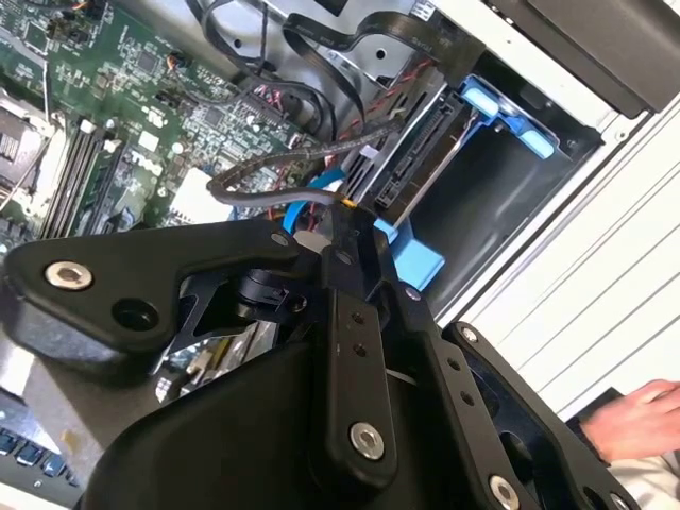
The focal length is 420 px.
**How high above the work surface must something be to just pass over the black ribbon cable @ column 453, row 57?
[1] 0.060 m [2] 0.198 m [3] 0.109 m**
2

